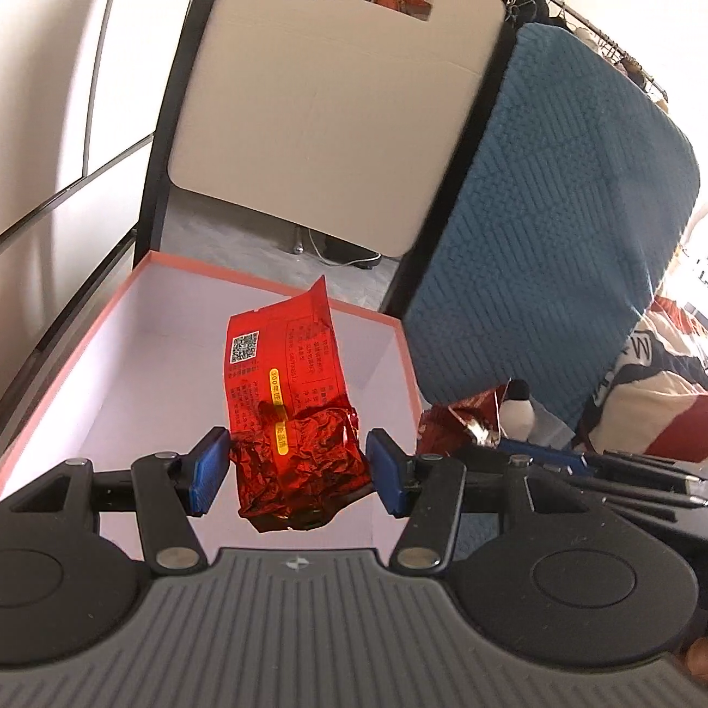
Q: Which way does the pink-rimmed box at (141, 386) need to move, left or right, to be horizontally centred in the photo?
A: right
Q: In the wrist camera's frame, what's the left/right, up/down and forward/back translation from the crinkled red foil packet at (295, 451) to the blue textured seat cover at (577, 197)? Give it in centimeters. Positive means right and down and forward.
A: (+32.4, -20.6, +23.0)
Q: To reach the pink-rimmed box at (141, 386), which is stationary, would the crinkled red foil packet move closer to the camera or farther from the camera?
A: farther
Q: Would a finger opening of 2.5 centimetres be wide enough for the crinkled red foil packet?
A: no
Q: From the pink-rimmed box at (141, 386), is the blue textured seat cover at (577, 197) down or up in the frame?
A: up
